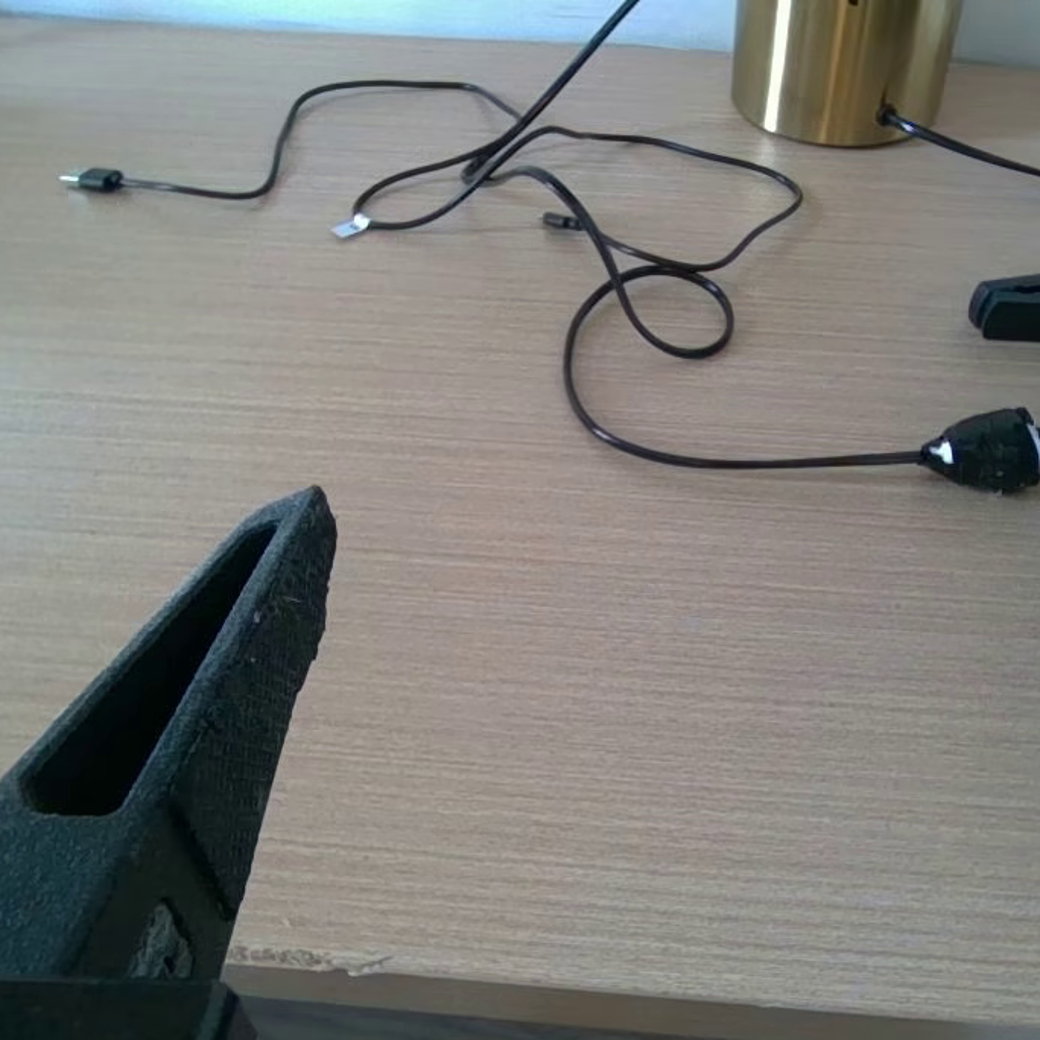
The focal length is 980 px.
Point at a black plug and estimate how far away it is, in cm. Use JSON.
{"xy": [989, 453], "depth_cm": 33.7}
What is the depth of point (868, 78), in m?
0.479
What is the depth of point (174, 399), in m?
0.383
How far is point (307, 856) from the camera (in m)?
0.264
